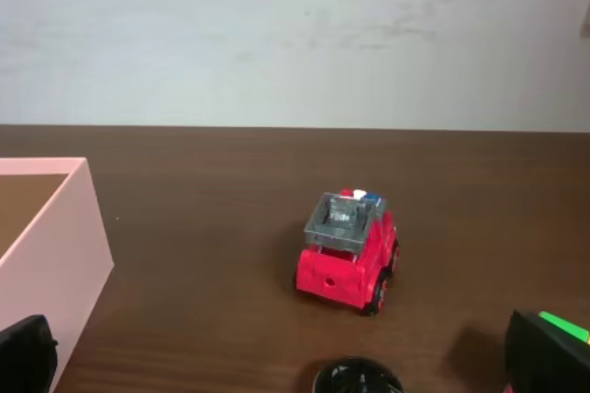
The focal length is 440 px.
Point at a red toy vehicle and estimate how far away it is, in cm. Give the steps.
Location: (348, 255)
Edge pixels: (333, 299), (368, 194)
Apparent span = √((368 − 333)² + (299 − 194)²) = 111 px
True span ≈ 7.8 cm
Depth = focal length × true span / apparent span = 440 × 7.8 / 111 = 30.9 cm
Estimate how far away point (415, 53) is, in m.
0.565
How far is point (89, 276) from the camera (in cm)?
32.6
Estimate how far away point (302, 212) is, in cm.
43.5
